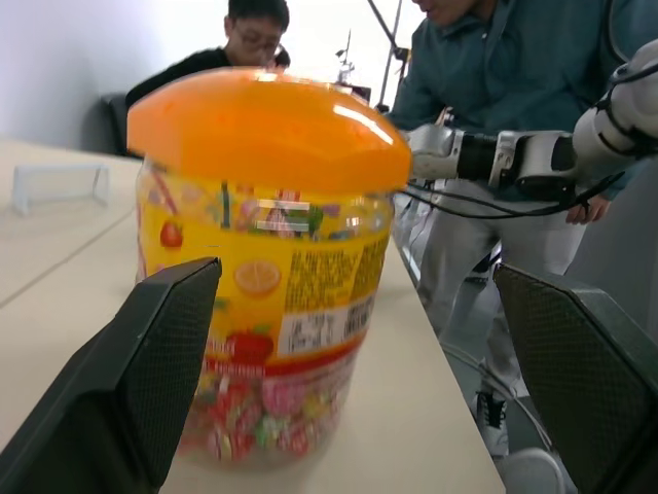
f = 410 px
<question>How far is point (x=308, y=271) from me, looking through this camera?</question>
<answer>about 0.167 m</answer>
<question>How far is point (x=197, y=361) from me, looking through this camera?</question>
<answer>about 0.086 m</answer>
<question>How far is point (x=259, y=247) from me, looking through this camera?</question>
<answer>about 0.160 m</answer>
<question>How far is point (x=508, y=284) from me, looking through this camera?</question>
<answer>about 0.097 m</answer>
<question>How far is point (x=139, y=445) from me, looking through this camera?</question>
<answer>about 0.062 m</answer>
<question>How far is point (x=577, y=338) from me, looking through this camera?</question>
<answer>about 0.069 m</answer>
